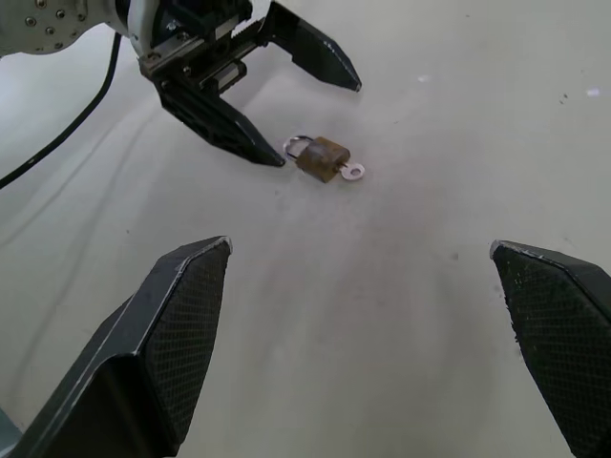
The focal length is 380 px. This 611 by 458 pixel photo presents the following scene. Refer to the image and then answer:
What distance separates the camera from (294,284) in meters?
0.187

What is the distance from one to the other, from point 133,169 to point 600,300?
277 millimetres

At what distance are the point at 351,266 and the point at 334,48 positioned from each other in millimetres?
137

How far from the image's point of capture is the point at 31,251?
264 millimetres

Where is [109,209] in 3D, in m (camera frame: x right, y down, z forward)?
(-0.133, -0.014, 0.260)

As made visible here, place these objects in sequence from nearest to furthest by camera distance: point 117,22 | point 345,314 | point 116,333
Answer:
point 116,333
point 345,314
point 117,22

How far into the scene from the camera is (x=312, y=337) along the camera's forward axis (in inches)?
6.60

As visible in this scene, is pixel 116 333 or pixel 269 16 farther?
pixel 269 16

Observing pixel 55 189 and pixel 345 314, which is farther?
pixel 55 189

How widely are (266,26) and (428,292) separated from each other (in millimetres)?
186

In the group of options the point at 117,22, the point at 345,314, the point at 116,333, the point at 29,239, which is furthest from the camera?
the point at 29,239

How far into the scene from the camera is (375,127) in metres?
0.224

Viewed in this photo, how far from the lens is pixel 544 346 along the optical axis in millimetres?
79

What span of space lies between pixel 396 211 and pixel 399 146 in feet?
0.143

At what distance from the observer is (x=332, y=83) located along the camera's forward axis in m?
0.242

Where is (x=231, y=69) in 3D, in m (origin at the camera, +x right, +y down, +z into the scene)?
(-0.041, -0.095, 0.222)

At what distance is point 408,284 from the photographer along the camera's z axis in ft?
0.551

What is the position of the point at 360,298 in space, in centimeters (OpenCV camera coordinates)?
(2.7, 3.2, 17.3)

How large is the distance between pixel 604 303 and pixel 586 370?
12mm

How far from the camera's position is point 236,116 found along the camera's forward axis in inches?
7.94

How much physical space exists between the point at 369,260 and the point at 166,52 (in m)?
0.147

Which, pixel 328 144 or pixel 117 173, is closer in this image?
pixel 328 144

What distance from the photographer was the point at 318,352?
0.162m
